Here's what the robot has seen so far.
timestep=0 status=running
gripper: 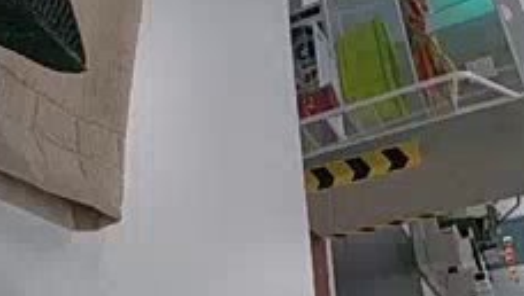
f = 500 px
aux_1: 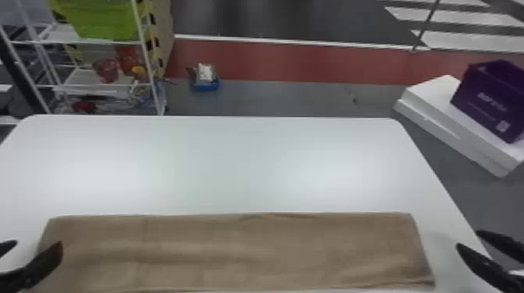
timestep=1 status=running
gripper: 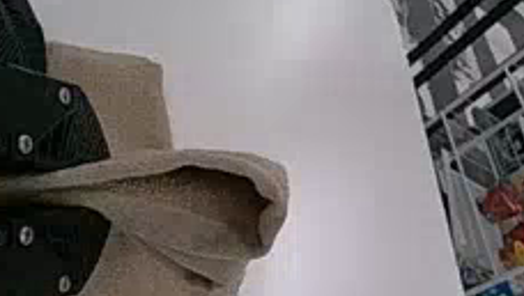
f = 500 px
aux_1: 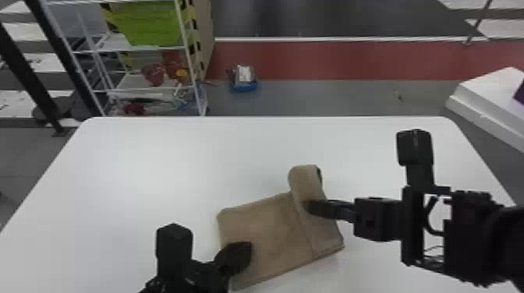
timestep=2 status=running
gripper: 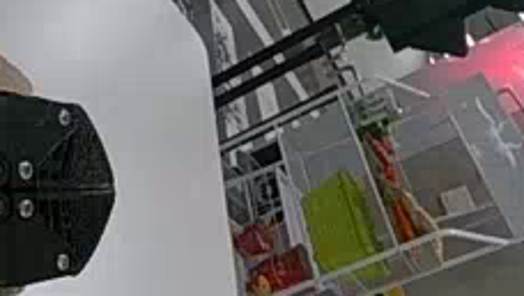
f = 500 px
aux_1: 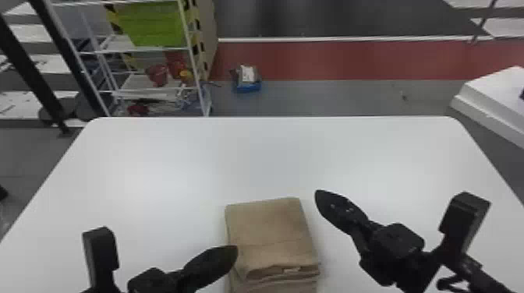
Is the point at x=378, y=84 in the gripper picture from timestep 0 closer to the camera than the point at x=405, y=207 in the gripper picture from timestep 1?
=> Nope.
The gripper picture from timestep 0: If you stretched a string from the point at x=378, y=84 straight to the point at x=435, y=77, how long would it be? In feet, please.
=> 0.6
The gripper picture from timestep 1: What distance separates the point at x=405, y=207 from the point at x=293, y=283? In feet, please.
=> 0.7
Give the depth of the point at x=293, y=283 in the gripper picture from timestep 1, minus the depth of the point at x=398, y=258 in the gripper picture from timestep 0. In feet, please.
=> -16.9
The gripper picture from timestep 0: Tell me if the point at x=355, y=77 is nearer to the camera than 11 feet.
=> Yep.
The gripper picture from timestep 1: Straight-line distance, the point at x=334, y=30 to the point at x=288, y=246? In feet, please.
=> 1.2
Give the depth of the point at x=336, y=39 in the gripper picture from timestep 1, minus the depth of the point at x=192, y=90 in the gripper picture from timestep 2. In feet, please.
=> -0.4
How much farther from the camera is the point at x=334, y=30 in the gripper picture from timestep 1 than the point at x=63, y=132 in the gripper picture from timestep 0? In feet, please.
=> 1.2
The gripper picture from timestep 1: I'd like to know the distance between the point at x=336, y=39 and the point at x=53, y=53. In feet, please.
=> 1.3
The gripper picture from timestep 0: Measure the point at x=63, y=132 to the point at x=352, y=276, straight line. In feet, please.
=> 12.1
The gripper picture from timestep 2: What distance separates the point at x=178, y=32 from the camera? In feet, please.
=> 2.8
